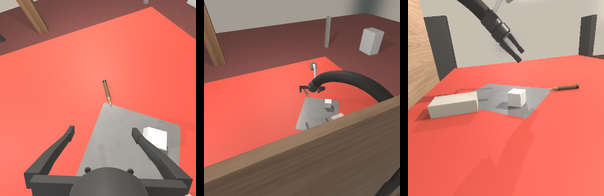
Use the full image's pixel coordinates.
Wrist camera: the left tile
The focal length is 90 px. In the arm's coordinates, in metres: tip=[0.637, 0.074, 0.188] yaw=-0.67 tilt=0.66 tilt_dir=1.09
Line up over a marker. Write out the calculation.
Marker: pixel (106, 90)
Going straight down, the gripper lands at: (106, 133)
Error right in the image ≈ 0.003 m
Error up in the image ≈ 0.148 m
Image right, in the arm's axes = (cos(yaw), sin(yaw)) = (cos(-0.67), sin(-0.67)) = (0.784, -0.621)
Image up, in the arm's axes = (-sin(yaw), cos(yaw)) = (0.621, 0.784)
Move = error right * image right + error up * image up = 0.003 * (0.784, -0.621) + 0.148 * (0.621, 0.784) = (0.094, 0.114) m
New position = tip + move = (0.637, 0.074) + (0.094, 0.114) = (0.731, 0.188) m
Length of the move = sqrt(0.094^2 + 0.114^2) = 0.148 m
Lined up before the move (within 0.02 m)? 0.148 >= 0.02, so no
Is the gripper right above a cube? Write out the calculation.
Cube: pixel (156, 137)
Going straight down, the gripper lands at: (106, 133)
Error right in the image ≈ 0.125 m
Error up in the image ≈ -0.008 m
Image right, in the arm's axes = (cos(yaw), sin(yaw)) = (cos(-0.67), sin(-0.67)) = (0.784, -0.621)
Image up, in the arm's axes = (-sin(yaw), cos(yaw)) = (0.621, 0.784)
Move = error right * image right + error up * image up = 0.125 * (0.784, -0.621) + (-0.008) * (0.621, 0.784) = (0.093, -0.084) m
New position = tip + move = (0.637, 0.074) + (0.093, -0.084) = (0.730, -0.010) m
Length of the move = sqrt(0.093^2 + (-0.084)^2) = 0.125 m
Lined up (within 0.02 m)? 0.125 >= 0.02, so no
